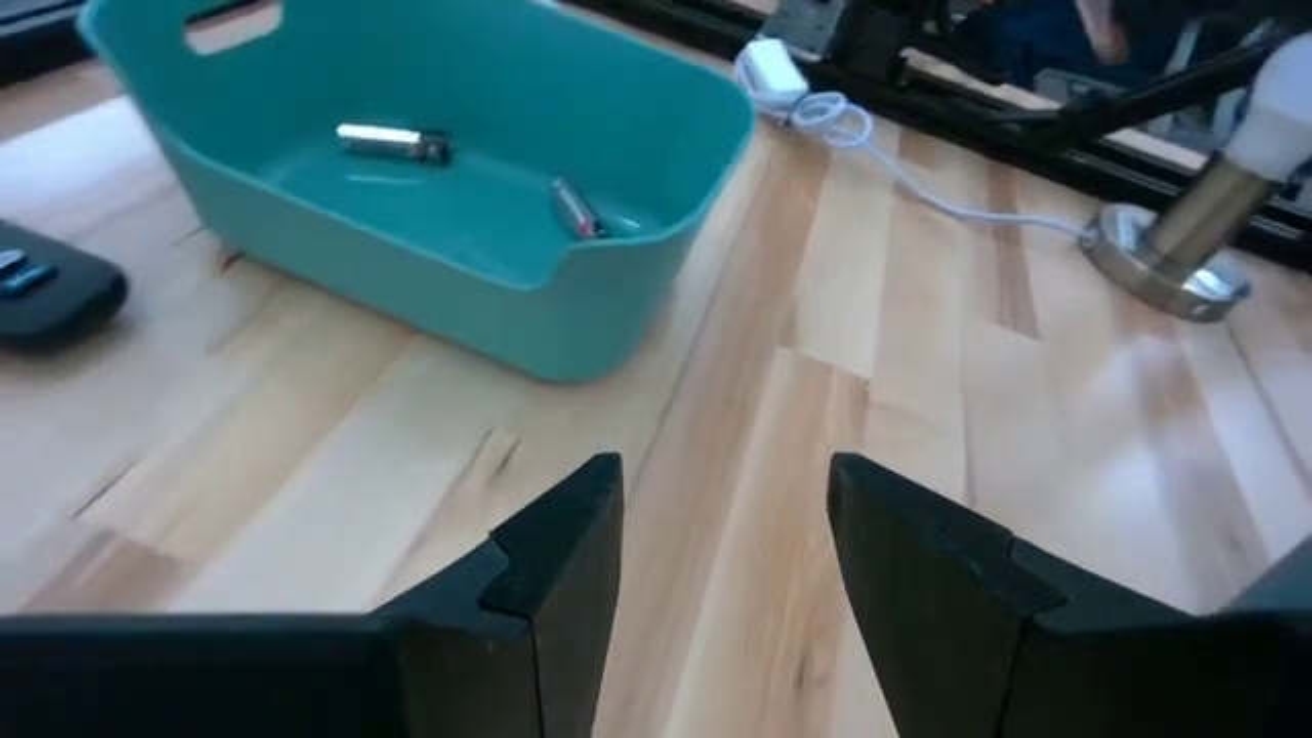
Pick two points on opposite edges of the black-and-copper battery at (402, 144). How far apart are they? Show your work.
Physical span ≈ 4.9 cm
Edges: (340, 138), (450, 149)
Span in the image = sqrt((450 - 340)^2 + (149 - 138)^2) = 111 px
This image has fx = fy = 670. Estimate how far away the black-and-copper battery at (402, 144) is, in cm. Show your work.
Depth = focal length * physical span / span in the image = 670 * 4.9 / 111 = 29.6 cm
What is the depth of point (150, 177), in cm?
27.1
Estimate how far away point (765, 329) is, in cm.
29.5
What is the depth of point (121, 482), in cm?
18.4
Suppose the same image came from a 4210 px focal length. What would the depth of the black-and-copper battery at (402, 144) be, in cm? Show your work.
Depth = focal length * physical span / span in the image = 4210 * 4.9 / 111 = 185.8 cm
